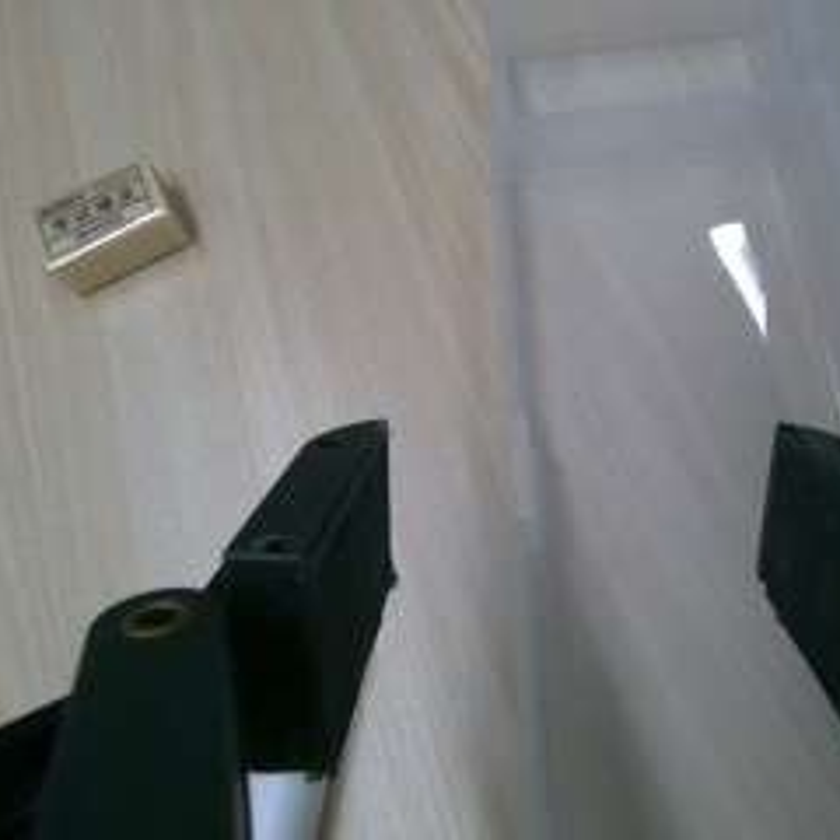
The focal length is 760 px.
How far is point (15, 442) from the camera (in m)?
0.177
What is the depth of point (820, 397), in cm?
16.2
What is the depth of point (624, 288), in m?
0.177
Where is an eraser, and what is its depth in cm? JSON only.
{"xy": [113, 225], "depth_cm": 18.5}
